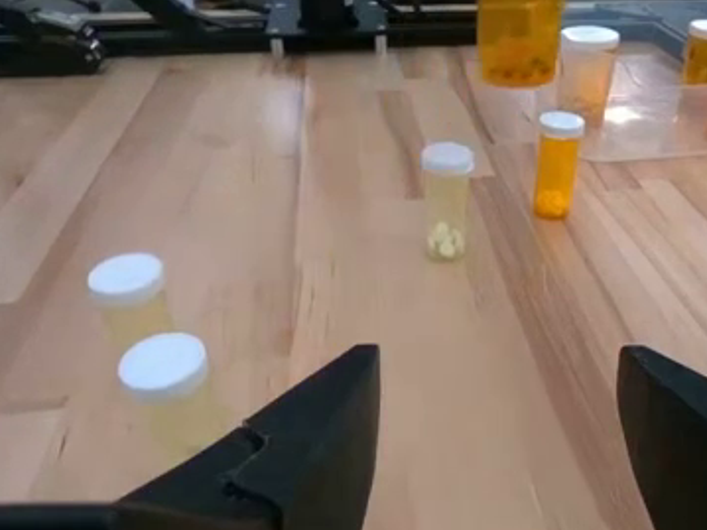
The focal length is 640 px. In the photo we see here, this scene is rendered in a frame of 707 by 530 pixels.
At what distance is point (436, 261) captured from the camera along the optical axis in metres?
0.364

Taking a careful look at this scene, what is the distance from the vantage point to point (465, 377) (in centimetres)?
28.8

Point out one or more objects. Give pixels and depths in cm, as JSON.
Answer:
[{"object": "narrow orange bottle", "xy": [556, 166], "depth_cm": 37.4}, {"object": "narrow pale bottle", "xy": [446, 198], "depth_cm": 34.1}]

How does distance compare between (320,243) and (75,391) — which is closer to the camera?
(75,391)

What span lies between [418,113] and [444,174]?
0.233 m

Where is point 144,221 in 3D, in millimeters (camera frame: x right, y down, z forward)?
(-127, -27, 421)

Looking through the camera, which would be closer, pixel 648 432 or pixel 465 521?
pixel 648 432

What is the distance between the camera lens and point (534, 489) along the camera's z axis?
0.777 feet

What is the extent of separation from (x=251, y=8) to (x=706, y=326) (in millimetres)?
639

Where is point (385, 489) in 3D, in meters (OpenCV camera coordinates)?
(0.013, 0.085, 0.244)

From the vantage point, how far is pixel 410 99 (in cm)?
57.4

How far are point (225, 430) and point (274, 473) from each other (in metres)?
0.220

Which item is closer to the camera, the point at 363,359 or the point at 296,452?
the point at 296,452

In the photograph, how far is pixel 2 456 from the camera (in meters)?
0.275

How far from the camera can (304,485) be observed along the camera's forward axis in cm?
6.6

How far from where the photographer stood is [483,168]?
1.488 feet

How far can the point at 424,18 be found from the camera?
0.719m

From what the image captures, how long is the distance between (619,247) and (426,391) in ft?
0.535
